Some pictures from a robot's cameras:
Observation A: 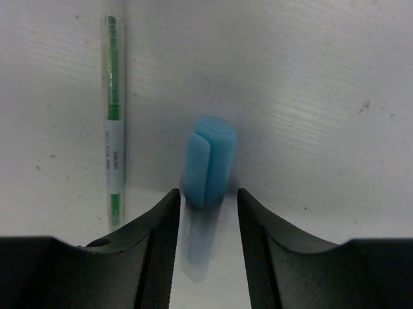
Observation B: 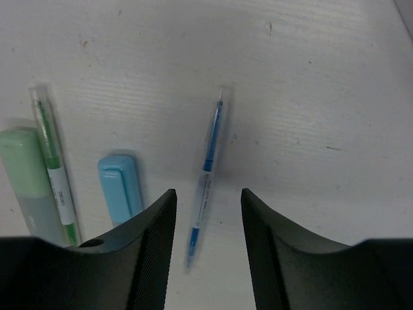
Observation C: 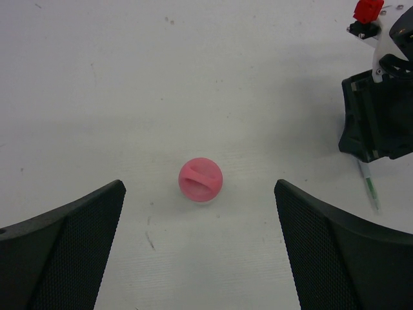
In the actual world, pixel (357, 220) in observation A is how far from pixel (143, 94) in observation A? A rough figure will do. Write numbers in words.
Fourteen centimetres
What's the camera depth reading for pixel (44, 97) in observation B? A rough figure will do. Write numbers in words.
Fifteen centimetres
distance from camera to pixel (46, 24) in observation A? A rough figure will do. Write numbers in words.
Eleven centimetres
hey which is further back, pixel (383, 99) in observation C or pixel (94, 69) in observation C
Pixel (94, 69) in observation C
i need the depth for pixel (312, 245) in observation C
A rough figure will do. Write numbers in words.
Ten centimetres
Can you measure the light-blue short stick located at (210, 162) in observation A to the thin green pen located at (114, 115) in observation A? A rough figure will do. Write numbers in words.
Five centimetres
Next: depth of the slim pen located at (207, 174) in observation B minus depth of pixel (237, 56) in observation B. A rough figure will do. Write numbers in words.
Three centimetres
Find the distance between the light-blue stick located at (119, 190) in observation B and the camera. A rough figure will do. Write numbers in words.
Sixteen centimetres
